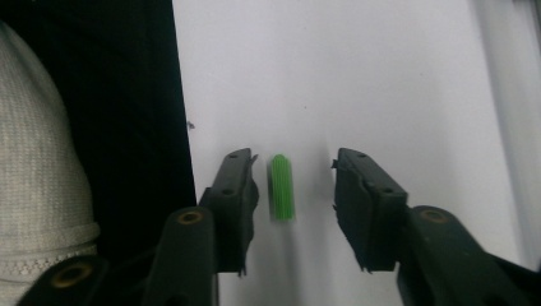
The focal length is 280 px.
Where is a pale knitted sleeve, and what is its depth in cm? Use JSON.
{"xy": [32, 166], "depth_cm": 11.8}
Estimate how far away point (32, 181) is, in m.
0.12
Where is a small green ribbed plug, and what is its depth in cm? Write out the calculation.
Position in the image: (282, 186)
Edge pixels: (279, 154), (284, 219)
Span in the image = sqrt((284 - 279)**2 + (219 - 154)**2) = 65 px
Real span ~ 2.5 cm
Distance from the camera = focal length * real span / span in the image = 280 * 2.5 / 65 = 10.8 cm
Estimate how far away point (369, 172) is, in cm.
7.7
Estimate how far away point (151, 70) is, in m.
0.21
